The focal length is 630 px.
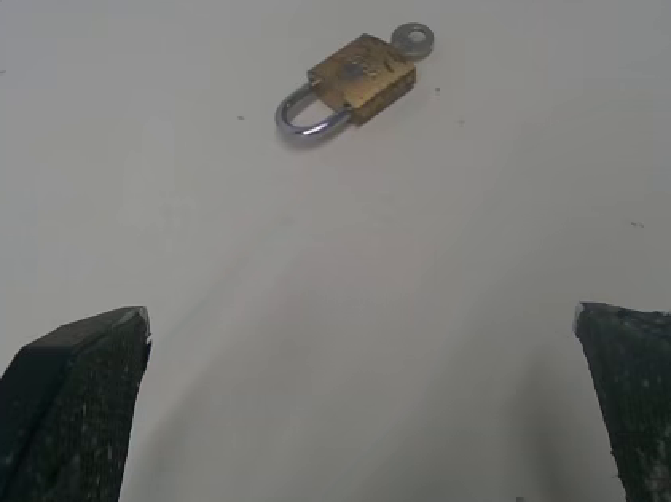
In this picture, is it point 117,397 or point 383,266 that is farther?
point 383,266

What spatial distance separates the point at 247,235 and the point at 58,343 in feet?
0.319

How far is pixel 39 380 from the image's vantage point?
0.068m

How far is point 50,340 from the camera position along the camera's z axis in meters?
0.077

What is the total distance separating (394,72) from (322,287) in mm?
70

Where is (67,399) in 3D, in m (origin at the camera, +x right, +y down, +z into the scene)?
(-0.030, 0.017, 0.069)

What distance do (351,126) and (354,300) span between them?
0.059m

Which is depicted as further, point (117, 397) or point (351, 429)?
point (351, 429)

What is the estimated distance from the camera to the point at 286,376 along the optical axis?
145 mm

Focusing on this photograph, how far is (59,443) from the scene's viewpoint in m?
0.067

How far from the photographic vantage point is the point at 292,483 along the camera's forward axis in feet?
0.426

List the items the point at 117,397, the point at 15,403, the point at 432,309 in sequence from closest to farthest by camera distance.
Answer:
1. the point at 15,403
2. the point at 117,397
3. the point at 432,309

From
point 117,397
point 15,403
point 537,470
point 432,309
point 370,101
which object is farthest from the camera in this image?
point 370,101

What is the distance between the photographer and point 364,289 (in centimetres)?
15.5

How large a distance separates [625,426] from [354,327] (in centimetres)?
7.2

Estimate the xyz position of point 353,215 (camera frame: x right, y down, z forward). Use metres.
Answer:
(0.005, -0.009, 0.169)

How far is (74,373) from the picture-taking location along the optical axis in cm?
7.1

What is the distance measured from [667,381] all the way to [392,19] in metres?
0.164

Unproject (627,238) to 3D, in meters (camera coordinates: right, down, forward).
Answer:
(0.067, -0.003, 0.147)

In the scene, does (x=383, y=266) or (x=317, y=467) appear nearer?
(x=317, y=467)

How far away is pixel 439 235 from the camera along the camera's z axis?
0.161 metres

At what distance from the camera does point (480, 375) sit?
0.444ft

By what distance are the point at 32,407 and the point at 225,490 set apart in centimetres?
7.5
